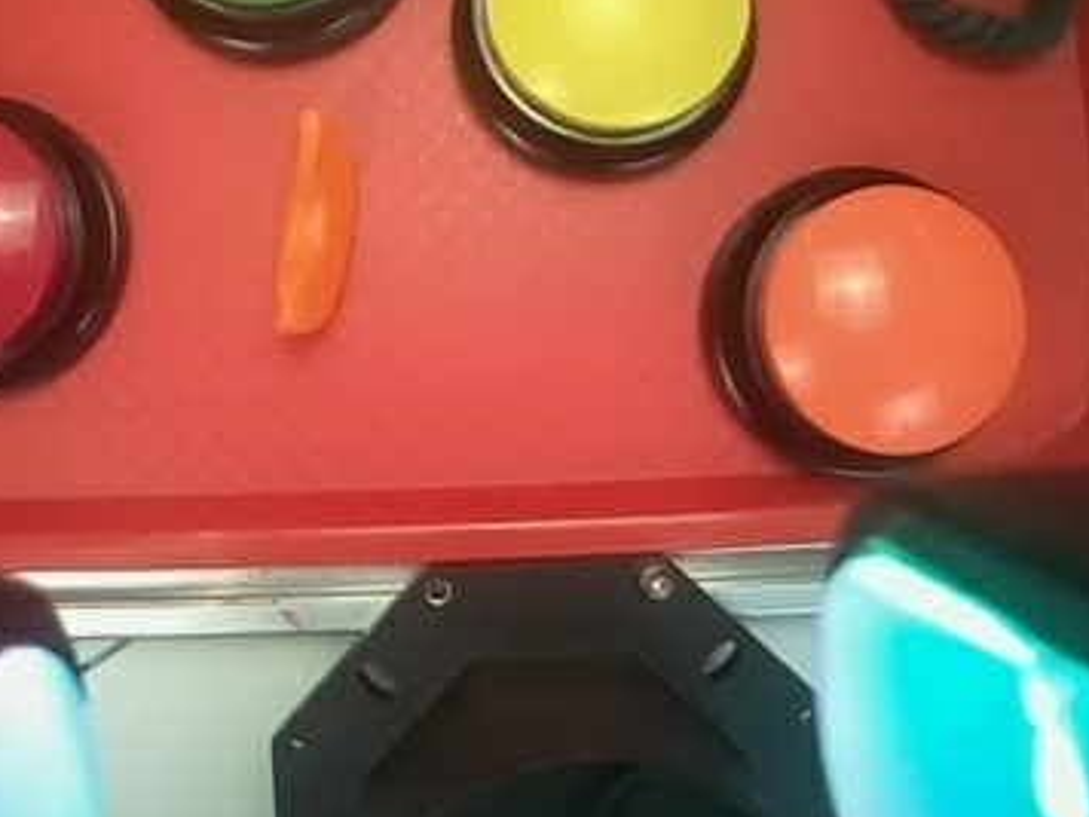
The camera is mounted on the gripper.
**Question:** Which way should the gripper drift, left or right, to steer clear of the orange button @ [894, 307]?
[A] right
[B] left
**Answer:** B

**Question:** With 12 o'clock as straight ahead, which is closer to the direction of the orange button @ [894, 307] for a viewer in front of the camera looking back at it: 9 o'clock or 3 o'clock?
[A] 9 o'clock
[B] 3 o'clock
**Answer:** A

